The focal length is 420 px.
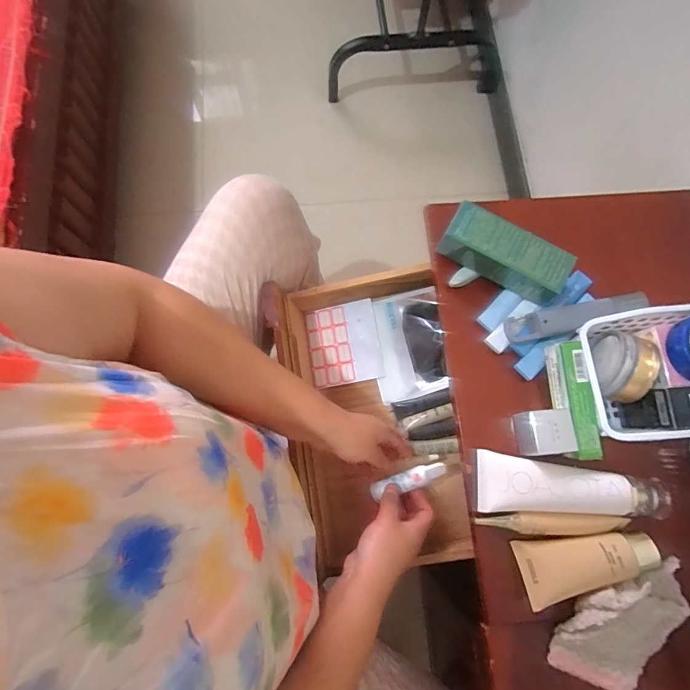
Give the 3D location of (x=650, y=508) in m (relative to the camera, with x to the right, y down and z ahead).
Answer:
(0.299, 0.160, 0.412)

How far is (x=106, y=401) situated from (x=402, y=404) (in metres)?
0.40

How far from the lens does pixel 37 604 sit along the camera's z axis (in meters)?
0.19

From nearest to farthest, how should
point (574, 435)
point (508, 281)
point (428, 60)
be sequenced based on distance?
point (574, 435), point (508, 281), point (428, 60)

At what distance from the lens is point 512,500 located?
0.42 metres

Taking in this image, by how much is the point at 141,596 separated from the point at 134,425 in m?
0.10

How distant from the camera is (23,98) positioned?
0.67 meters

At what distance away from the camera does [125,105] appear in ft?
3.03

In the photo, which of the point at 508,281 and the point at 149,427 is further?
the point at 508,281

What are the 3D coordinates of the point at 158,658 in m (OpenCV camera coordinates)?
(-0.102, 0.172, 0.230)

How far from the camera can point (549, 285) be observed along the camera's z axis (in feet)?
1.46

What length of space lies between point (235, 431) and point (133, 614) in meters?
0.16

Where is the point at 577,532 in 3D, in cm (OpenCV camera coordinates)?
(22.9, 18.5, 41.5)

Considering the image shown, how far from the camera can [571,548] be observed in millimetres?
406

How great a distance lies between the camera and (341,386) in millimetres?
610

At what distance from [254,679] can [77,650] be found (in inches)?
4.84

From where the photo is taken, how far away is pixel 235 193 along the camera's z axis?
56.9 centimetres

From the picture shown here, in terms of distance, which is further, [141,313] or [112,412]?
[141,313]

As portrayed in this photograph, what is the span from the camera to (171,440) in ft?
0.92

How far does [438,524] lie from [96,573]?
16.58 inches

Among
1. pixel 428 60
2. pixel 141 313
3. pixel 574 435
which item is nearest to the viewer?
pixel 141 313

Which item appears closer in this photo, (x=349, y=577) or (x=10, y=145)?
(x=349, y=577)

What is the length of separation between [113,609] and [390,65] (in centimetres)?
126.0
